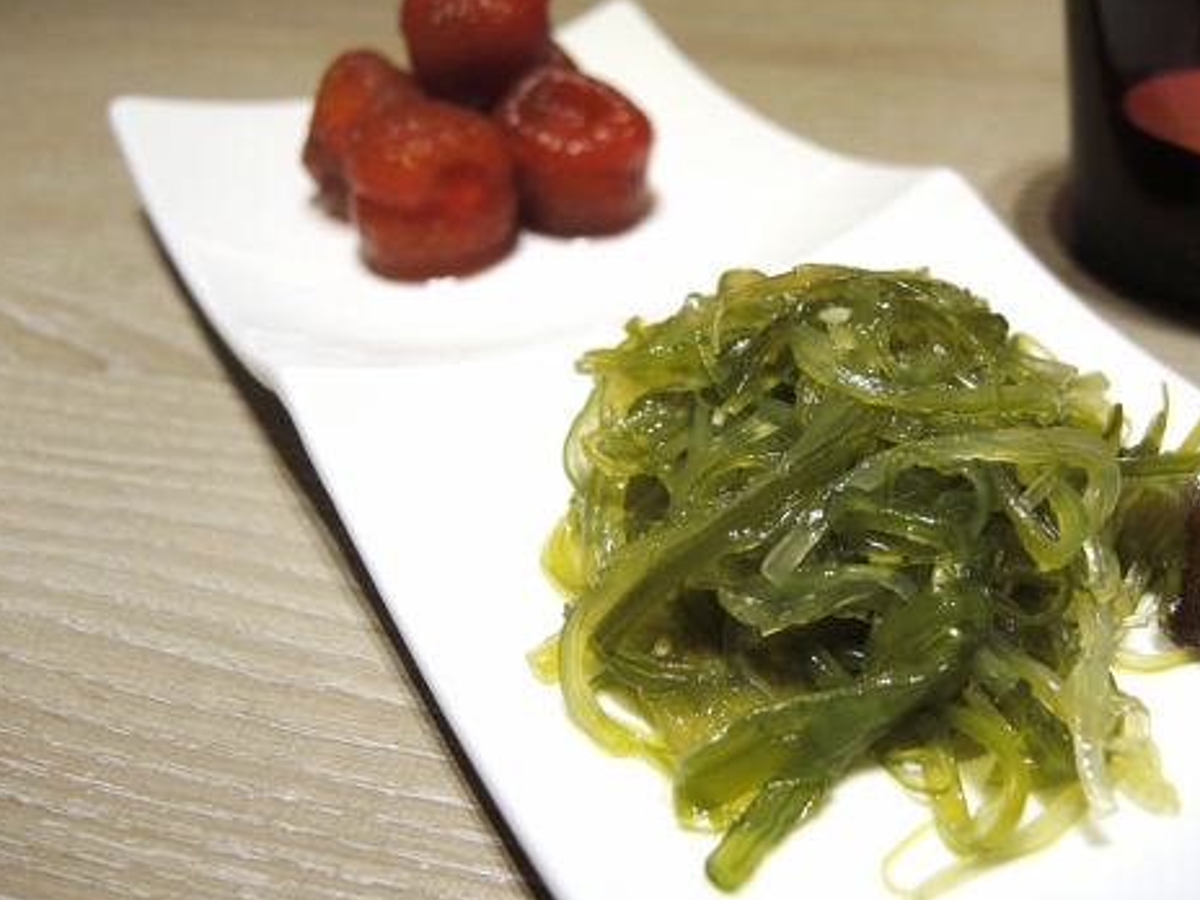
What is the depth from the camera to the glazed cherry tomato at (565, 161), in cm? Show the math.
Edge pixels: (573, 69), (573, 236)
True size across the line of sight ≈ 2.7 cm
Size in the image = 236 − 69 = 167 px
Focal length ≈ 1250 px
Distance = focal length × true size ÷ size in the image = 1250 × 2.7 ÷ 167 = 20.2 cm
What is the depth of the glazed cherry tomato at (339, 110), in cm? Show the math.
Edge pixels: (406, 71), (324, 205)
True size across the line of sight ≈ 2.6 cm
Size in the image = √((406 − 324)² + (205 − 71)²) = 157 px
Distance = focal length × true size ÷ size in the image = 1250 × 2.6 ÷ 157 = 20.7 cm
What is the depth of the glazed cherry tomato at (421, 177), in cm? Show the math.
Edge pixels: (423, 96), (423, 281)
True size across the line of sight ≈ 2.7 cm
Size in the image = 281 − 96 = 185 px
Distance = focal length × true size ÷ size in the image = 1250 × 2.7 ÷ 185 = 18.2 cm
